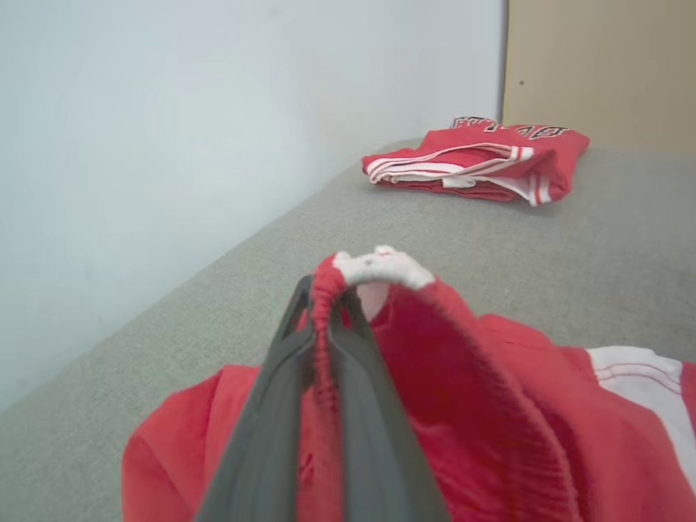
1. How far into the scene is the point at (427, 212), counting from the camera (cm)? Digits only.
35.3
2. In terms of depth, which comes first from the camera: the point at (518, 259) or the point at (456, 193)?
point at (518, 259)
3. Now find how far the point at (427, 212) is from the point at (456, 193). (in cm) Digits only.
4.3
